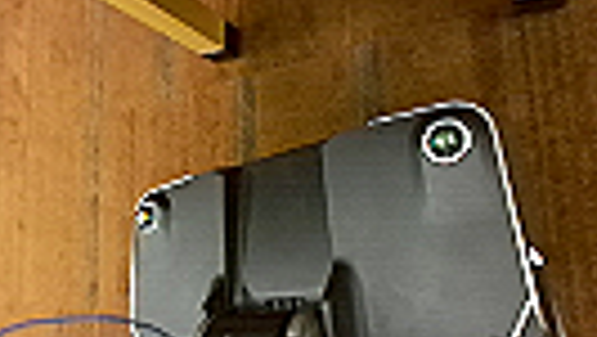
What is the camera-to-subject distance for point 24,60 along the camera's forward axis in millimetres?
1547

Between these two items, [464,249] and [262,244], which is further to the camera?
[262,244]

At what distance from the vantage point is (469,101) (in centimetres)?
76.2

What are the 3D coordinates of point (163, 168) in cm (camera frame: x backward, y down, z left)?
(-112.9, 0.1, 37.5)

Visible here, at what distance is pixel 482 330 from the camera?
0.438m

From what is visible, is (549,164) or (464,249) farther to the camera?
(549,164)

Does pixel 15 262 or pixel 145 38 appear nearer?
pixel 145 38

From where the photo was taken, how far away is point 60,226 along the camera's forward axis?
4.386ft

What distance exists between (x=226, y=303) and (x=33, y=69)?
1379 millimetres

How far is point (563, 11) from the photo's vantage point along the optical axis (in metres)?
0.706

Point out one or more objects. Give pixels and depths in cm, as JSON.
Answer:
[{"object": "yellow table leg", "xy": [154, 15], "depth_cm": 83.9}]

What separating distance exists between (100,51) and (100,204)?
19.58 inches

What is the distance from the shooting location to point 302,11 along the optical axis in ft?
3.152

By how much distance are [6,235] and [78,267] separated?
0.458 meters

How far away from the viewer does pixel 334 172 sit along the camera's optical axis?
570mm

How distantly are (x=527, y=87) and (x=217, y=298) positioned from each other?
632mm

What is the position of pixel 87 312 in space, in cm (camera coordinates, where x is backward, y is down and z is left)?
(-120.5, 43.6, 63.7)

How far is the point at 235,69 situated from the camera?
1.040 m
